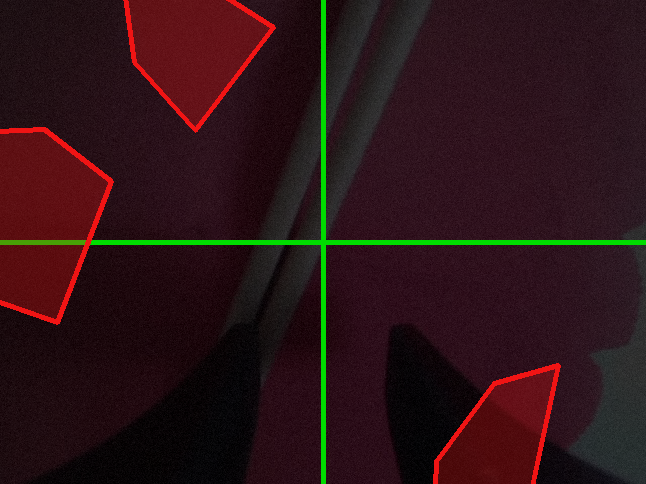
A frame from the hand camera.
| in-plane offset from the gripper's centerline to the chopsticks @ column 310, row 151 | left: 0 centimetres; up: 5 centimetres |
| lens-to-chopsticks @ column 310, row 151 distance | 12 centimetres |
